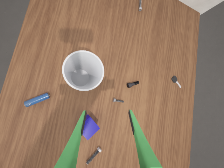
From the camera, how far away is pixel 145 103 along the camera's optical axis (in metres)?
0.37

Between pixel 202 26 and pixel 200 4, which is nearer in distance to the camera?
pixel 200 4

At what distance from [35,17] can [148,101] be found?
1.291 feet

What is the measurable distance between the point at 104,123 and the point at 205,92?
1763 mm

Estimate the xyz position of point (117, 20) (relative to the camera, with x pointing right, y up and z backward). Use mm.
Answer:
(18, 201, -359)

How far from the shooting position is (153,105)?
379 mm

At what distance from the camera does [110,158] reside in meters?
0.32

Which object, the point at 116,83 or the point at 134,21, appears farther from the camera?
the point at 134,21

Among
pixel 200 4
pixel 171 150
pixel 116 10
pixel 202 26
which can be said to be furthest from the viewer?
pixel 202 26

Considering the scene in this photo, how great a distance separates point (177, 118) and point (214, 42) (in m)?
1.97

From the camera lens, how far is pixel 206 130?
148.1 centimetres

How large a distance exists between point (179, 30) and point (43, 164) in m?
0.61

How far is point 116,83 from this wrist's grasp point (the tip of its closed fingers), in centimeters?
19.2

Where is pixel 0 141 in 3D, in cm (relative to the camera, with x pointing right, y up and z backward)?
(-23.8, -12.2, -24.1)

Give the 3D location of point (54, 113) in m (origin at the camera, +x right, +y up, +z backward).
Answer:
(-0.143, -0.073, -0.278)

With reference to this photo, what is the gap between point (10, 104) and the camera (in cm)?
25.1

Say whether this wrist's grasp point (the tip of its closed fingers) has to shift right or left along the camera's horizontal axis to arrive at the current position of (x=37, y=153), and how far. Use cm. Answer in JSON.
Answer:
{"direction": "left", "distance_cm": 16.6}

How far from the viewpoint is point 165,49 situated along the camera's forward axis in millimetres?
416

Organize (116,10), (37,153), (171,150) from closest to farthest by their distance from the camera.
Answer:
(37,153)
(116,10)
(171,150)

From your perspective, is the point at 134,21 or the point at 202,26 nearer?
the point at 134,21

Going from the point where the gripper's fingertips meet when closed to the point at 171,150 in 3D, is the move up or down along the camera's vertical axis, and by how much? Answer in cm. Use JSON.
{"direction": "down", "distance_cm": 19.2}

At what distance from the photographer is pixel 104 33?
34.0 cm

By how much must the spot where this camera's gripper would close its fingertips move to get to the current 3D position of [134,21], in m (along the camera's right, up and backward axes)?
(0.083, 0.249, -0.227)

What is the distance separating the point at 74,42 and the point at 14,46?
85.2cm

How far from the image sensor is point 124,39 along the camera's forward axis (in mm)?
362

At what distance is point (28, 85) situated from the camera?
0.27 meters

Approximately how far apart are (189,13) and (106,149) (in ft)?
2.00
